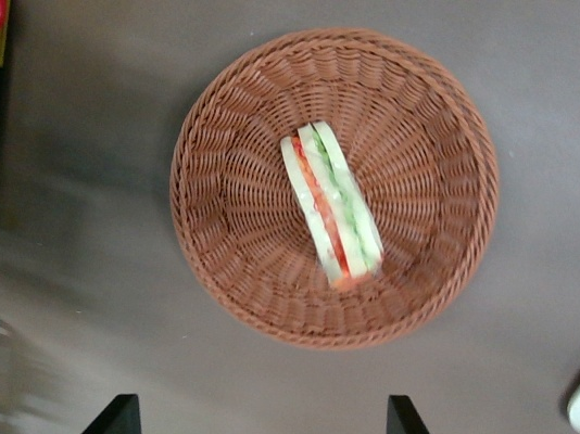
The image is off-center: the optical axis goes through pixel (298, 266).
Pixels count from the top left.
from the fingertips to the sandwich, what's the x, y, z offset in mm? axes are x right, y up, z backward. [38, 102, -179]
